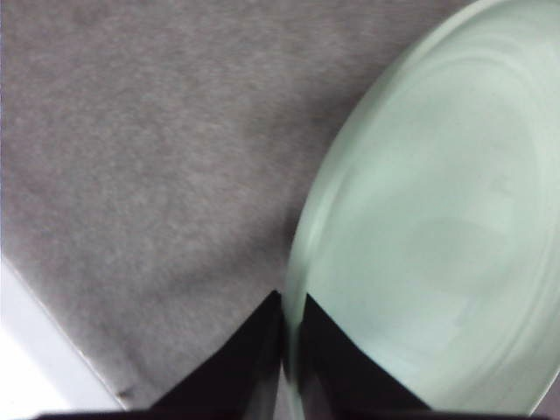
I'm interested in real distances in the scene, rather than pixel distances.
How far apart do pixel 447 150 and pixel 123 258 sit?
14.4cm

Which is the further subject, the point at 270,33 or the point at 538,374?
the point at 538,374

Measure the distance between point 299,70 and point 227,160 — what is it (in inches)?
2.01

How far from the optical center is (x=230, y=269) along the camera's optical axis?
0.625 feet

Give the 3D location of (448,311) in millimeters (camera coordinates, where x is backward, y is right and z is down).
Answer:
(-176, 71, 45)

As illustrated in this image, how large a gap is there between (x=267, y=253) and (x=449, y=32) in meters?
0.121

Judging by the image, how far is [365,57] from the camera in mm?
180

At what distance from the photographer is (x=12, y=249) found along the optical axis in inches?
6.54

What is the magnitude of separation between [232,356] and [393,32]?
0.159 m

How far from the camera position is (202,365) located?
81 mm

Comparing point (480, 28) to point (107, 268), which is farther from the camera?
point (107, 268)

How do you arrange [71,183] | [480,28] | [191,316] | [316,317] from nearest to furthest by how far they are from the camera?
[316,317] → [480,28] → [71,183] → [191,316]

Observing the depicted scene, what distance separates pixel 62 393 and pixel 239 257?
102mm

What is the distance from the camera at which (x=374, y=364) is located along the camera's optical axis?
8.2cm

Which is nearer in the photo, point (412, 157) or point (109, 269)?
point (412, 157)

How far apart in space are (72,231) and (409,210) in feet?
0.460

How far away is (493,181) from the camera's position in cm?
16.7

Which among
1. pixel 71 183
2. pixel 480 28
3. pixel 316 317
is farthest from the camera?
pixel 71 183

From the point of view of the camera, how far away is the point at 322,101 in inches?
7.09

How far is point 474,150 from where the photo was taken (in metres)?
0.156

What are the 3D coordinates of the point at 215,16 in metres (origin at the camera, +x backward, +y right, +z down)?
(-0.166, -0.030, -0.080)

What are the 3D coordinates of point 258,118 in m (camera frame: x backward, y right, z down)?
(-0.176, -0.013, -0.040)

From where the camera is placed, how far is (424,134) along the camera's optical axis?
0.141 m
